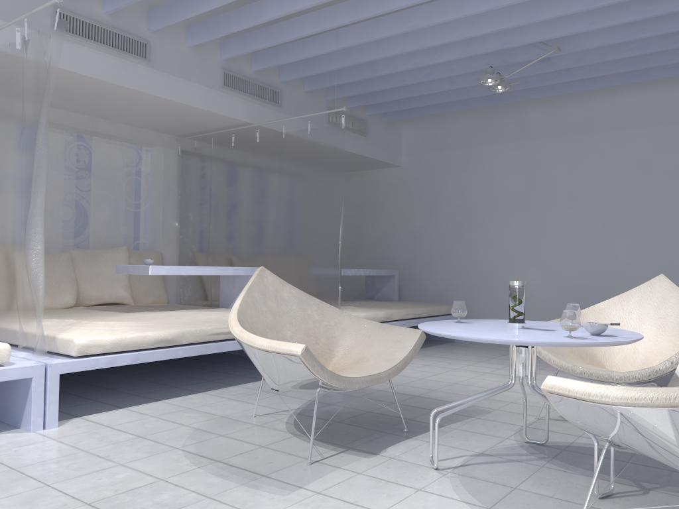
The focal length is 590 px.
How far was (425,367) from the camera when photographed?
4.55 meters

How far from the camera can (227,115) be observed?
4885 millimetres

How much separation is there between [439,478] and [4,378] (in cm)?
186

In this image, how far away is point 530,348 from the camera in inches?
88.3

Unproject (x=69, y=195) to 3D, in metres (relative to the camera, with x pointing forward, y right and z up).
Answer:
(5.04, -2.32, 0.50)

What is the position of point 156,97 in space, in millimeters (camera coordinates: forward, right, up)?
(4365, -1361, 1169)

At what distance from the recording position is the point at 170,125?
207 inches

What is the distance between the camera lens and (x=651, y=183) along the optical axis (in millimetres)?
5500

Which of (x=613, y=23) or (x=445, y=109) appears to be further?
(x=445, y=109)

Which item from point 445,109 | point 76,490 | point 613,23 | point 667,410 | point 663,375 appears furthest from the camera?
point 445,109

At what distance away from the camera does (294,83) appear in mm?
5558

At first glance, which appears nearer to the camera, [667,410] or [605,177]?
[667,410]

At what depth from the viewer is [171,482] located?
6.70ft

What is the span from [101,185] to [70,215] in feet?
1.34

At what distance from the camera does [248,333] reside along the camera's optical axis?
7.80ft

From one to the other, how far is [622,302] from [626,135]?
3024 millimetres

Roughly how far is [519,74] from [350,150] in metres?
1.92

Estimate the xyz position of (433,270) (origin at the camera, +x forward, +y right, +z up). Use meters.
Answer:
(6.84, 1.10, -0.19)

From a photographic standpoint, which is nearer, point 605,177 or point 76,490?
point 76,490

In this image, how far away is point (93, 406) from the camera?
3.11 metres

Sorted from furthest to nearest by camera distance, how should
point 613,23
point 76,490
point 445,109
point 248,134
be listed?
1. point 445,109
2. point 248,134
3. point 613,23
4. point 76,490

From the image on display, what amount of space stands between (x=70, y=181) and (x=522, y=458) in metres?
4.31

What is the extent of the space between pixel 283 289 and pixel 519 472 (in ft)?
4.52
